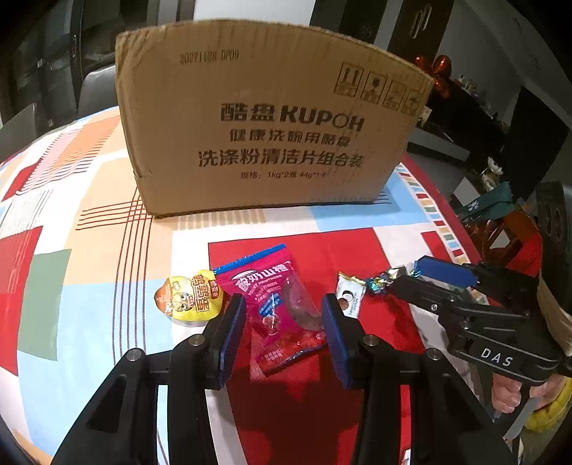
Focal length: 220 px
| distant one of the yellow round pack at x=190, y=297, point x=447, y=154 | point x=447, y=154 |
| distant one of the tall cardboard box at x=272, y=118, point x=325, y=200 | point x=325, y=200 |
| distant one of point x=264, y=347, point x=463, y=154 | point x=463, y=154 |
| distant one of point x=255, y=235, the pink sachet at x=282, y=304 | point x=255, y=235 |
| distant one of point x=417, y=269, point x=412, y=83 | point x=417, y=269 |
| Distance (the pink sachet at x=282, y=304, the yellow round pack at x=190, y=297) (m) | 0.058 |
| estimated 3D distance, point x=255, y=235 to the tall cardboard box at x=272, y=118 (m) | 0.094 |
